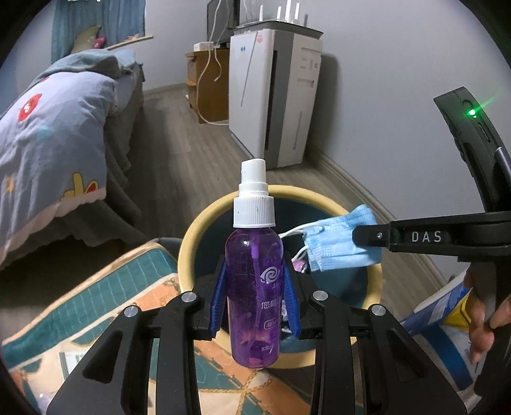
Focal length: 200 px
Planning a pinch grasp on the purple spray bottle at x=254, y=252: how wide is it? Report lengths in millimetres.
approx. 31 mm
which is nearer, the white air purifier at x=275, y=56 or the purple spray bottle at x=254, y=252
the purple spray bottle
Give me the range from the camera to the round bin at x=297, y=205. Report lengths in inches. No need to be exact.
approx. 13 in
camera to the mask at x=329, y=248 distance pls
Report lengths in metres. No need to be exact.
approx. 0.17 m
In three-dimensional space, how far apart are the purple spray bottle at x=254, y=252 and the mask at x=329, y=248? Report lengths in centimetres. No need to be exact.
approx. 10 cm
